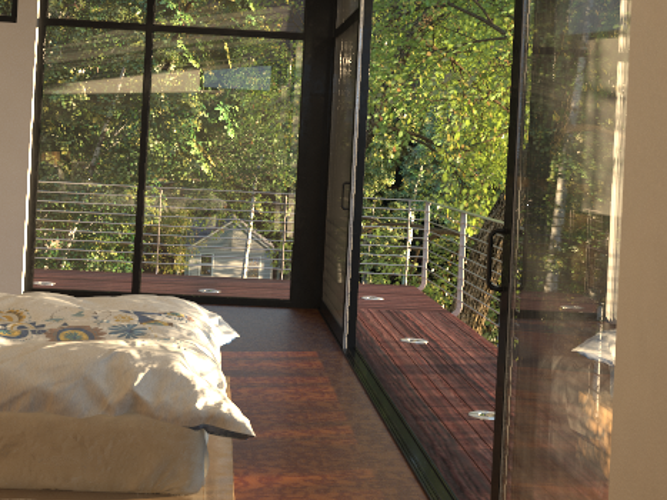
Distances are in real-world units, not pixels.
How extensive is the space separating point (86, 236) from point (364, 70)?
282 centimetres

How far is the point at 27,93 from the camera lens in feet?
29.6

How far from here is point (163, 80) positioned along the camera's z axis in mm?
9191

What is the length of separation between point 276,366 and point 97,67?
3288mm

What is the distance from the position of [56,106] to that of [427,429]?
15.5ft

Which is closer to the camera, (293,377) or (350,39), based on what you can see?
(293,377)

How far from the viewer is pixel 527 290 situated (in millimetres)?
3218

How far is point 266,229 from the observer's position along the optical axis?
30.7ft

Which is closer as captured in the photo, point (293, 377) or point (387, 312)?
point (293, 377)

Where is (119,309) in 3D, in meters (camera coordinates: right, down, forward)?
(-0.77, 0.21, 4.53)

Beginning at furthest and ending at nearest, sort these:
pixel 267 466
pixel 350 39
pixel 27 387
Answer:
pixel 350 39 → pixel 267 466 → pixel 27 387

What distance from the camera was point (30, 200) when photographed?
361 inches

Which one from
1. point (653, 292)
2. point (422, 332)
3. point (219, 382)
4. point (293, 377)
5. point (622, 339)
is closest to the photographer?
point (653, 292)

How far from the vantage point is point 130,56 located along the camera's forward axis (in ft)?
30.0

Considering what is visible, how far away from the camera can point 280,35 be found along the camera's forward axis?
9231 millimetres

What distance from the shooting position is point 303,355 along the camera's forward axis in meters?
7.33

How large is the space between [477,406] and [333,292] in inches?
93.7

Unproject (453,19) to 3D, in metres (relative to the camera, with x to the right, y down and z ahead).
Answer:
(1.40, -2.68, 14.56)

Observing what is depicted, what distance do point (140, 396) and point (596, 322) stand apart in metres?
1.29

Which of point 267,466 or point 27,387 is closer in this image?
point 27,387

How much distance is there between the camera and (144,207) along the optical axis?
9.26 meters

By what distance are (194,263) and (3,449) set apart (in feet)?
19.8

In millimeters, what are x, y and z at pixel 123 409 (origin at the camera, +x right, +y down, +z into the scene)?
(-552, 414, 3354)
